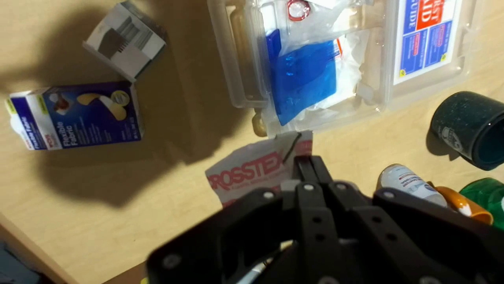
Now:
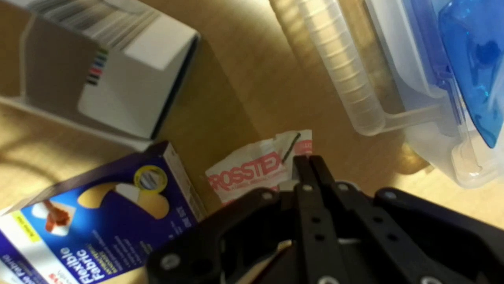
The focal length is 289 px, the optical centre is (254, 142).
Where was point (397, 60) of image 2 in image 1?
[257, 75]
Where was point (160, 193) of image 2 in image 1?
[123, 106]
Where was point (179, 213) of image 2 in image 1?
[130, 120]
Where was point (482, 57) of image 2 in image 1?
[290, 85]
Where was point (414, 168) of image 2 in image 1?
[264, 133]
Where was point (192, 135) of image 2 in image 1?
[146, 82]
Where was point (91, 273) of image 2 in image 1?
[70, 140]
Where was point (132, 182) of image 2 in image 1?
[110, 97]
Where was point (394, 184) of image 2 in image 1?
[251, 139]
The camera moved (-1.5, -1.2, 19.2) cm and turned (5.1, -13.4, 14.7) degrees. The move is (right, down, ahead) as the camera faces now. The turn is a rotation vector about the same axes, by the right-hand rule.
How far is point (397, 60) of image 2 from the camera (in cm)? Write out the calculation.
Match in image 1: (257, 75)
Lens distortion: small
Corrected for the turn = (257, 75) rotated by (-5.1, 13.4, -14.7) degrees = (310, 93)
Shift in x = 310 - 397 = -87 px
Pixels from centre = 310 - 254 = 56 px
Depth = (focal length * move right - pixels from centre * move ahead) / shift = (289 * (-1.5) - 56 * 19.2) / (-87) = (-433.5 - 1075.2) / (-87) = -1508.7 / (-87) = 17.3 cm
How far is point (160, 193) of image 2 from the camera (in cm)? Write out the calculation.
Match in image 1: (123, 106)
Lens distortion: small
Corrected for the turn = (123, 106) rotated by (-5.1, 13.4, -14.7) degrees = (196, 157)
Shift in x = 196 - 160 = 36 px
Pixels from centre = 196 - 254 = -58 px
Depth = (focal length * move right - pixels from centre * move ahead) / shift = (289 * (-1.5) - (-58) * 19.2) / 36 = (-433.5 - (-1113.6)) / 36 = 680.1 / 36 = 18.9 cm
